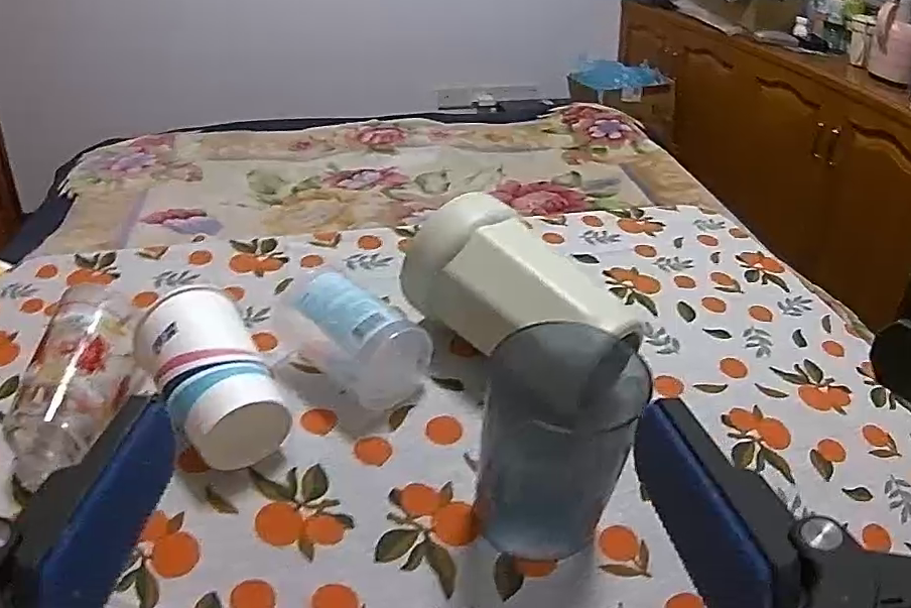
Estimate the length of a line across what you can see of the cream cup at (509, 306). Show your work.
Physical span ≈ 7.1 cm
Endpoints: (477, 348), (554, 250)
Apparent span = √((554 − 477)² + (348 − 250)²) = 125 px
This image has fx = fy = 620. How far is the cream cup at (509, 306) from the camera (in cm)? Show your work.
Depth = focal length × physical span ÷ apparent span = 620 × 7.1 ÷ 125 = 35.2 cm
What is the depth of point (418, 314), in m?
0.425
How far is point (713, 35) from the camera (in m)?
1.751
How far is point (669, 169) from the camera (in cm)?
125.7
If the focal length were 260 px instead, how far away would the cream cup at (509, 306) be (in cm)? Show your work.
Depth = focal length × physical span ÷ apparent span = 260 × 7.1 ÷ 125 = 14.8 cm
